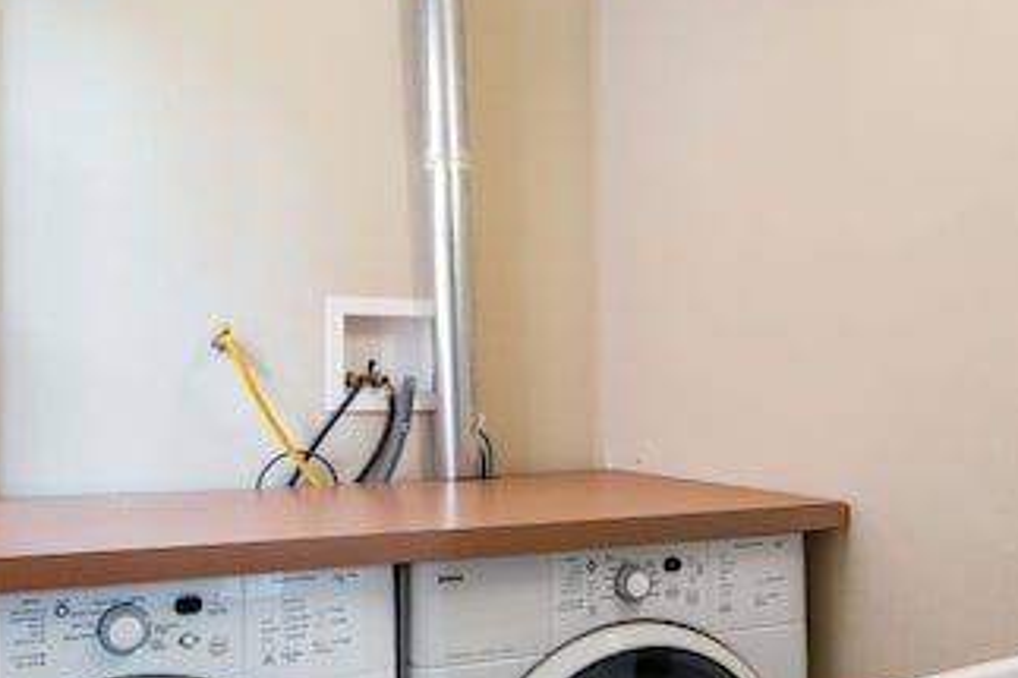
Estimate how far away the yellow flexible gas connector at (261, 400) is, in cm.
179.1
